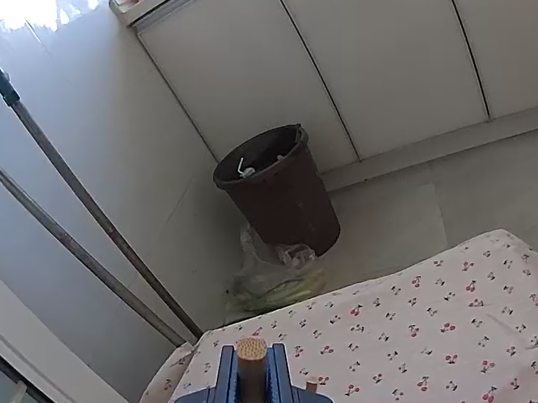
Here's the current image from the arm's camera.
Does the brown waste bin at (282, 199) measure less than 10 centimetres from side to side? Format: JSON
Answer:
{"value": false}
